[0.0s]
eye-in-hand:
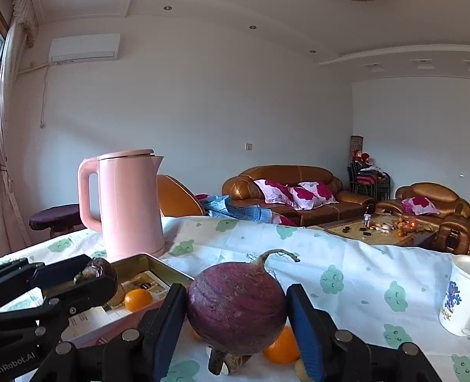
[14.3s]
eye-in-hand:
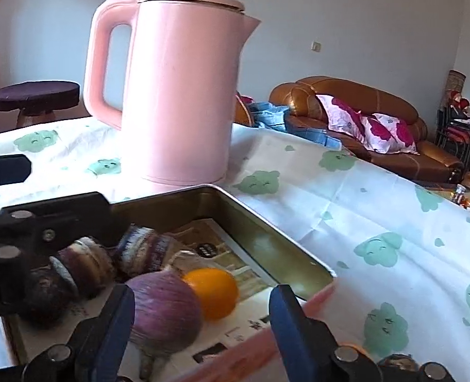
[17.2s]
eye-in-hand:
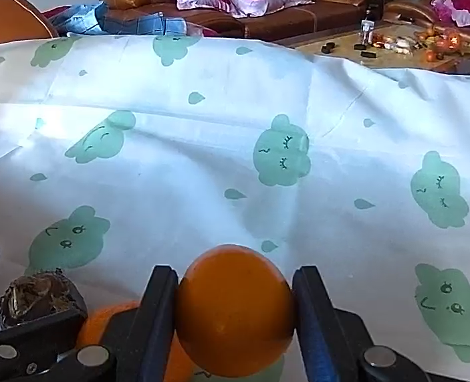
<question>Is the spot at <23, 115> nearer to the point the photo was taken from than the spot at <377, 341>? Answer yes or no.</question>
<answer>no</answer>
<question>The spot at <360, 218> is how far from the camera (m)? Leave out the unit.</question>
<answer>0.251</answer>
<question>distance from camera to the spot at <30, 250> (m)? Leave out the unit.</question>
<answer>0.221</answer>
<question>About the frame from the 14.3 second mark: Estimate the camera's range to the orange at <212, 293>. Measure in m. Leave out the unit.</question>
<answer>0.192</answer>
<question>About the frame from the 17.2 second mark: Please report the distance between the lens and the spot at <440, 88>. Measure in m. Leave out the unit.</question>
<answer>0.300</answer>
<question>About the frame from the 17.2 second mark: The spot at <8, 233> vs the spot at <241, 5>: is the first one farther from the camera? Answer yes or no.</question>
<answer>no</answer>
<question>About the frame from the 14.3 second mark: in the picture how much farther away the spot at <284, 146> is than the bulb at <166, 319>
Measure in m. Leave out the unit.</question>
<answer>0.292</answer>
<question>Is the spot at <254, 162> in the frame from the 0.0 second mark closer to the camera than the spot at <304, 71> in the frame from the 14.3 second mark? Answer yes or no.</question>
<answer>no</answer>
